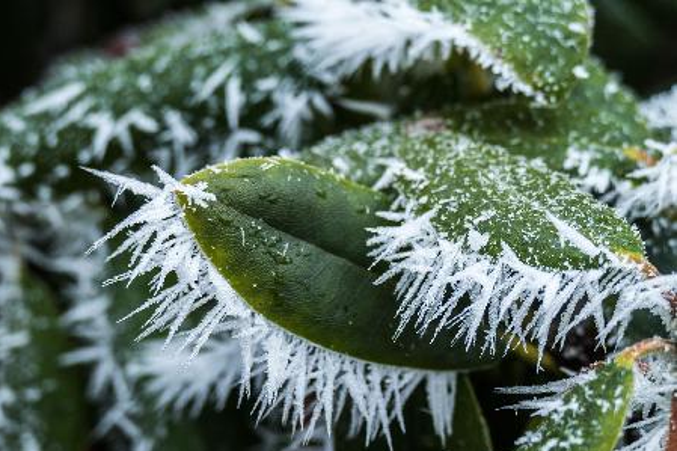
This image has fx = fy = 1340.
(1) Quick one: the green leaf at (481, 192) nearer the lens than the surface at (240, 38)? Write 1 for yes and 0 for no.
Solution: 1
(2) What depth would a depth sensor at the camera report for the surface at (508, 371)? (Unit: centimeters) Just the number.
Solution: 22.5
(3) How far would I have to move to get from the surface at (240, 38) to the green leaf at (481, 192) in a straight line? (Unit: centimeters) Just the number.
Solution: 8.0
